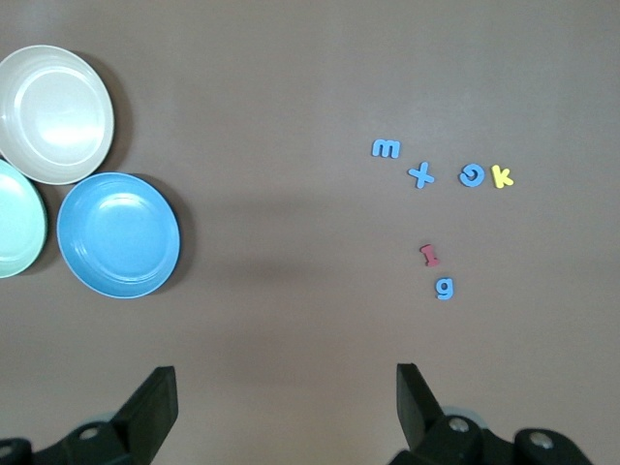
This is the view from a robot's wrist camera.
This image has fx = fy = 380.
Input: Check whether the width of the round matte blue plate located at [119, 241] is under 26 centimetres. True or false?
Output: True.
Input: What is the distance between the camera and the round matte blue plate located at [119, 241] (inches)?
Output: 23.5 inches.
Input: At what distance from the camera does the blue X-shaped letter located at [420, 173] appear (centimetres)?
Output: 53.6 centimetres.
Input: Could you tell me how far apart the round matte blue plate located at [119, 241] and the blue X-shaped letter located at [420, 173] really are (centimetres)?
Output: 47.8 centimetres.
